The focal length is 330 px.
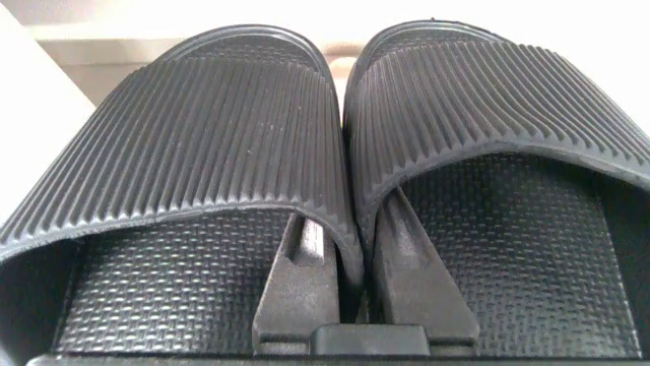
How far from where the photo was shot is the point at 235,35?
16.9 centimetres

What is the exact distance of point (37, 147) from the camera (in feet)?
0.783
